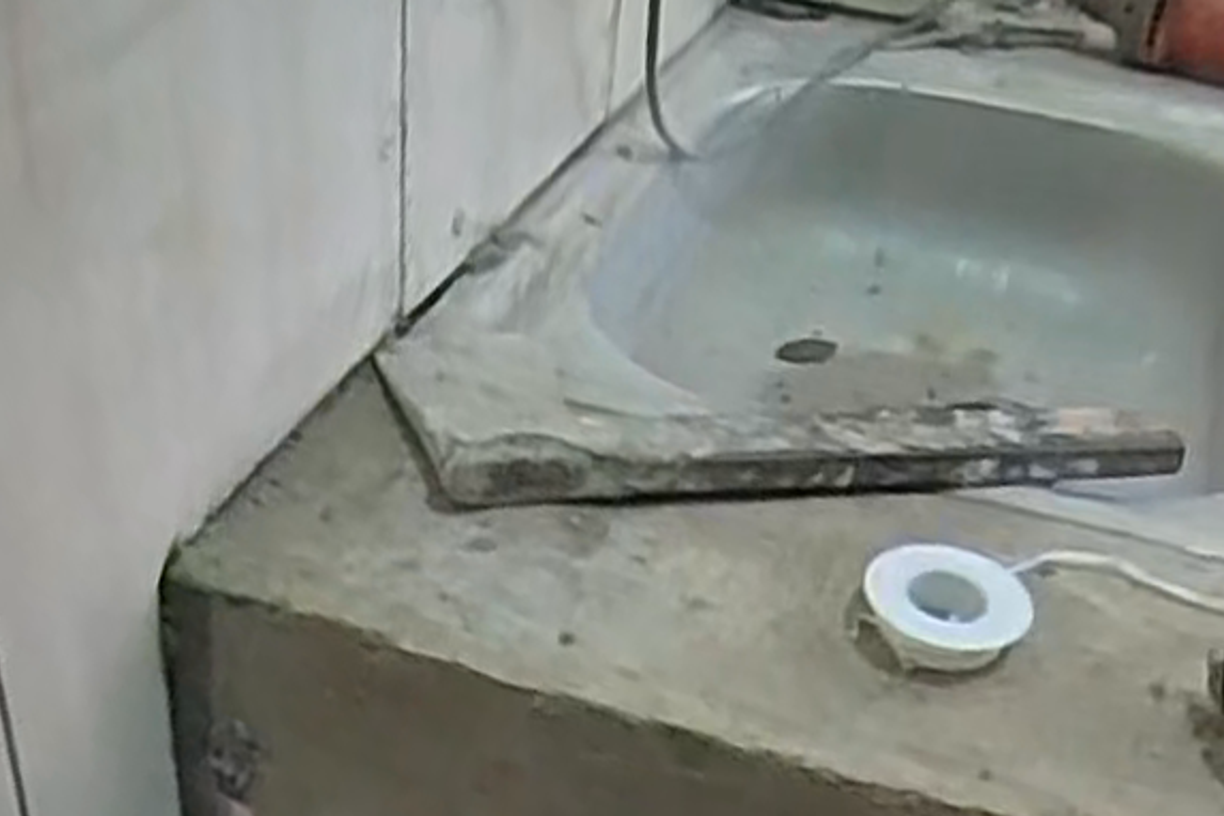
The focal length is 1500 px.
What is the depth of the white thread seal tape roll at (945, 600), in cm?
46.9
